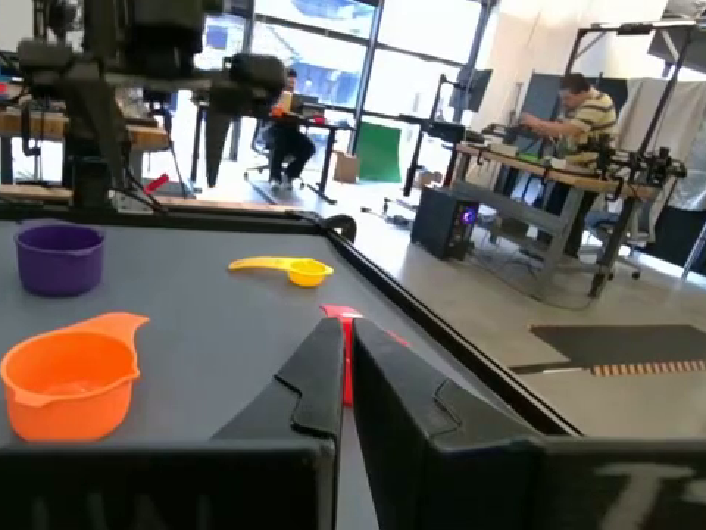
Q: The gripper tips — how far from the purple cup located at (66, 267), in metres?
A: 0.444 m
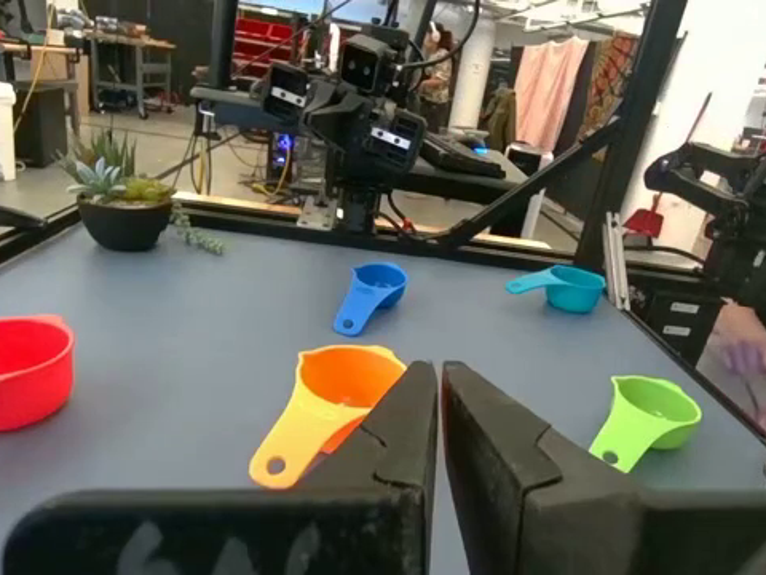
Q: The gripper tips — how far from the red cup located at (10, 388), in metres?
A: 0.306 m
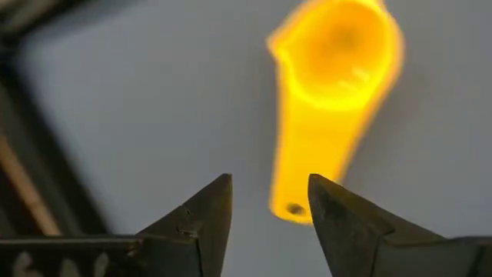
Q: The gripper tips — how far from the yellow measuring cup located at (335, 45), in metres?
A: 0.080 m
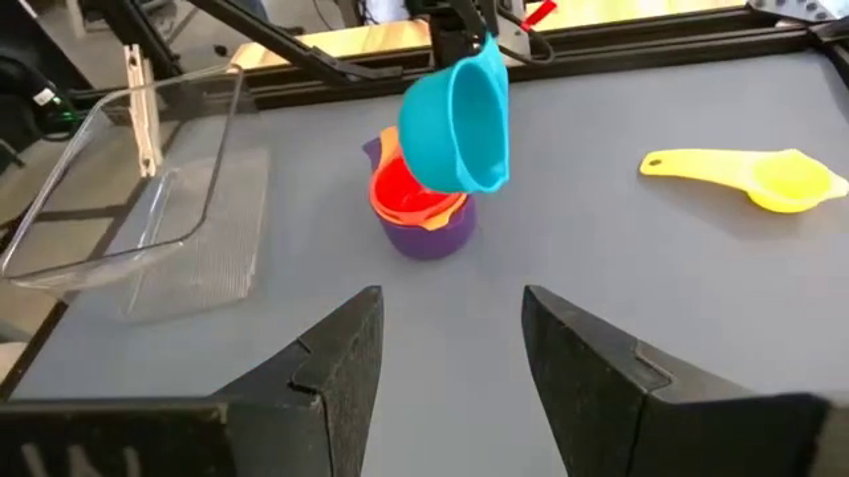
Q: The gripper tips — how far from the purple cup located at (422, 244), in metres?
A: 0.233 m
